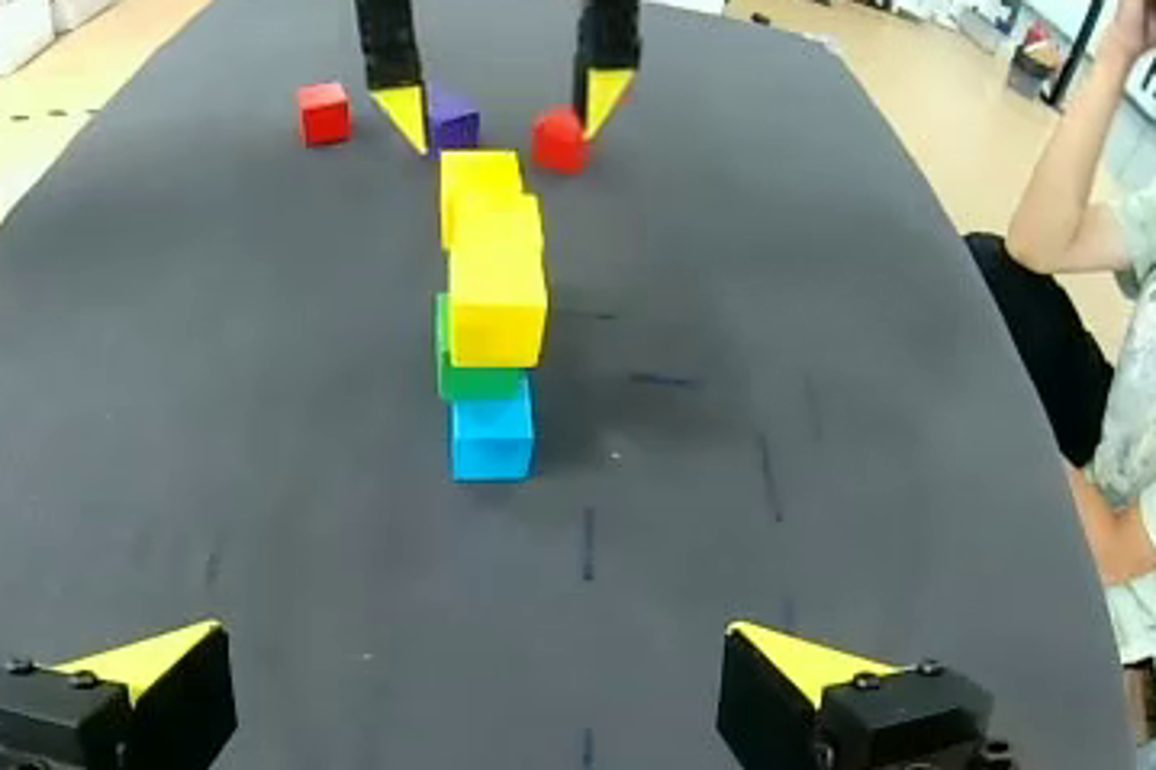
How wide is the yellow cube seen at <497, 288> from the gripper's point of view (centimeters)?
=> 3.1
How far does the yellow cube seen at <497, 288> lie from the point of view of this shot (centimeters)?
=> 21.5
